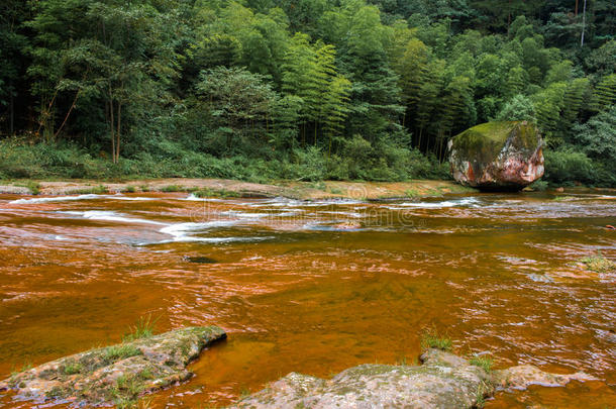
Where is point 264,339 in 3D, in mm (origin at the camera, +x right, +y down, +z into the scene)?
(-385, 1187, 2883)

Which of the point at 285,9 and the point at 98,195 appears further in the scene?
the point at 285,9

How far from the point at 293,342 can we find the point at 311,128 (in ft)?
72.1

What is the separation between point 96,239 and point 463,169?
22028 mm

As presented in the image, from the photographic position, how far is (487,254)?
242 inches

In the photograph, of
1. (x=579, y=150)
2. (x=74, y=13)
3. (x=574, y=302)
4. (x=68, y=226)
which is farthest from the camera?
(x=579, y=150)

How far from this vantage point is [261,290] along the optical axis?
13.3 feet

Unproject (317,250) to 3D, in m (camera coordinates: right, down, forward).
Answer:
(0.18, 0.87, 6.18)

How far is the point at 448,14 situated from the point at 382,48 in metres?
39.5

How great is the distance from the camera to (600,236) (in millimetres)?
8016

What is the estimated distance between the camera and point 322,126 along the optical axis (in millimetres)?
22641

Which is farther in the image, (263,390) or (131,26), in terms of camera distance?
(131,26)

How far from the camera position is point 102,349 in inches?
87.7

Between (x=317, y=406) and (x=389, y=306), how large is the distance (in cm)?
218

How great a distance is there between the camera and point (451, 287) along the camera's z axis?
435 cm

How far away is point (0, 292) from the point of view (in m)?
3.38

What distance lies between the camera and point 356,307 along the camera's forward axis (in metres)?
3.70

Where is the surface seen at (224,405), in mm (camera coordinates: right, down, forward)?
(-489, 1180, 1930)

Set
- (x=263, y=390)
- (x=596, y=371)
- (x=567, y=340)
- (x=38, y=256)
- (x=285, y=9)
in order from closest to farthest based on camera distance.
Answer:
1. (x=263, y=390)
2. (x=596, y=371)
3. (x=567, y=340)
4. (x=38, y=256)
5. (x=285, y=9)

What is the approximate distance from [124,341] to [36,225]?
217 inches

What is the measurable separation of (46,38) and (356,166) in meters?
15.8

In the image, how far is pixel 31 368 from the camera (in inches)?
83.4

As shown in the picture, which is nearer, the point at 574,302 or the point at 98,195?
the point at 574,302
